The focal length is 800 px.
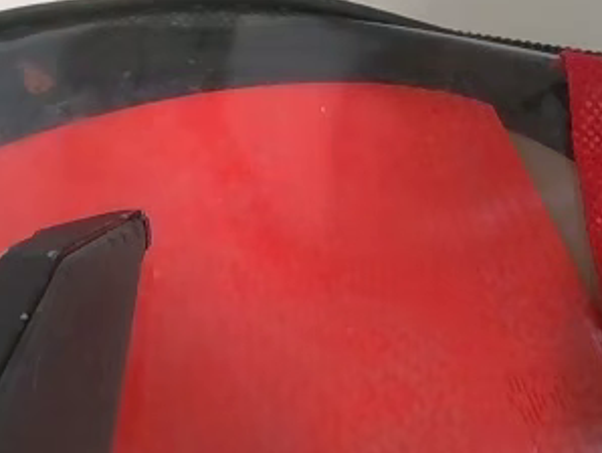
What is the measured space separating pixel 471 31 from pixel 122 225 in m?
0.09

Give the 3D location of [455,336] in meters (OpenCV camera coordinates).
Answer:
(0.020, 0.014, 0.105)

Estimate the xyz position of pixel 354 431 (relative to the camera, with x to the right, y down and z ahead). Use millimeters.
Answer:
(7, 25, 101)

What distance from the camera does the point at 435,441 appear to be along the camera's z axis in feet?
0.33

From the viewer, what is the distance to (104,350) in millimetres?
89

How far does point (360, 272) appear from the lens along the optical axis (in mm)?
110

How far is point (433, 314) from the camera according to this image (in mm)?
107

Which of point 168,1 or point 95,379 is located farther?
point 168,1

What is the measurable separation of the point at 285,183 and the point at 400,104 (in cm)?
2.2

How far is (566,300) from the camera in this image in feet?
0.34

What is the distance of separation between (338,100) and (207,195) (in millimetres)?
25

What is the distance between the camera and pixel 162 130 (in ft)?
0.41

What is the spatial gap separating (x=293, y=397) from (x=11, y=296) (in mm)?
42

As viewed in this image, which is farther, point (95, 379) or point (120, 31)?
point (120, 31)

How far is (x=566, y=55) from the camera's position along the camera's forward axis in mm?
114

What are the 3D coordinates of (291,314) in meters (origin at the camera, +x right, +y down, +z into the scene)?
(-0.001, 0.012, 0.109)

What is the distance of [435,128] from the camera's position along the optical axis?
11.9cm

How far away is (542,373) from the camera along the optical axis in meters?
0.10

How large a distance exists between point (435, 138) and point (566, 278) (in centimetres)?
2.8

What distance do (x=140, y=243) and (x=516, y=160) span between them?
0.179ft

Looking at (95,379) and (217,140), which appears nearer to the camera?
(95,379)
